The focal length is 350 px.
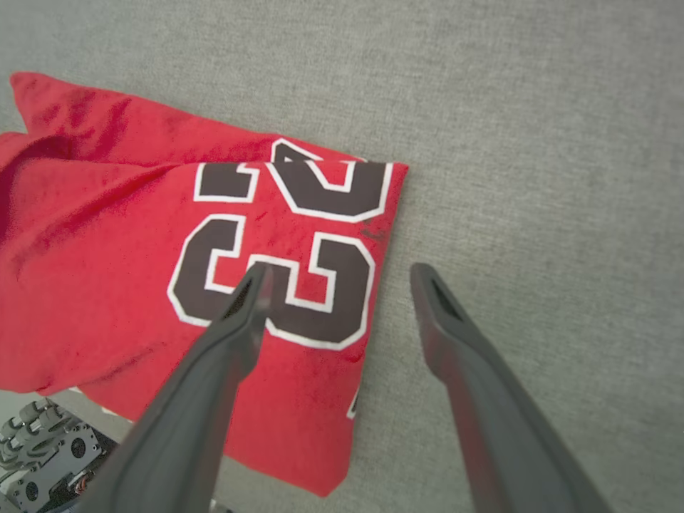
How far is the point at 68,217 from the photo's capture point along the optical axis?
159mm

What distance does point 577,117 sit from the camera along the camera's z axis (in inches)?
5.65

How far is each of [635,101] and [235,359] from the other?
0.587ft

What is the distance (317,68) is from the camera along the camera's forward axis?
176 millimetres

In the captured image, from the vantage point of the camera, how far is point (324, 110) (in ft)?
0.563

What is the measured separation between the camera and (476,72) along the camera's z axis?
157 mm

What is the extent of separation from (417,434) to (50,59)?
0.330m

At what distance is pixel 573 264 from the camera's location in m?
0.138

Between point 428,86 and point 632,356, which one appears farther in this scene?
point 428,86

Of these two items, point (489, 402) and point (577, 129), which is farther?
point (577, 129)

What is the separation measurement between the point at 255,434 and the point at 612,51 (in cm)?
21.9

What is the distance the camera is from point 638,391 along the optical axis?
0.129 meters

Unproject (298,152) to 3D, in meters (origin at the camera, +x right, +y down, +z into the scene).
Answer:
(-0.020, -0.048, 0.160)

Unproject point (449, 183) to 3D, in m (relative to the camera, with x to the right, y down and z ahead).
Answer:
(0.047, -0.032, 0.152)

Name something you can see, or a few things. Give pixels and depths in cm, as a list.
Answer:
- garment [116, 264]: 15.6 cm

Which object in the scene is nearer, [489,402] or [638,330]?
[489,402]

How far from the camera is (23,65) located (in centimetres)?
23.8

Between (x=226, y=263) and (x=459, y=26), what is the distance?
0.501 ft
